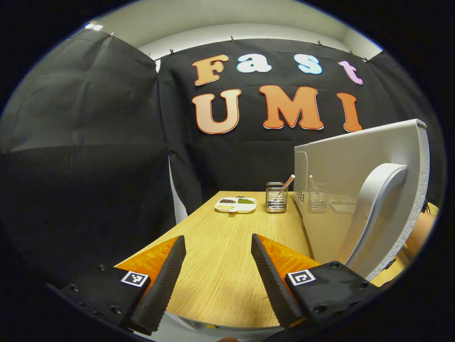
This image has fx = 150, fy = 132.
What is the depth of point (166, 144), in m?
0.969
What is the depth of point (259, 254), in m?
0.108
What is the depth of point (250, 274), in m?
0.206
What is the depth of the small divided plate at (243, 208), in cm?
59.3
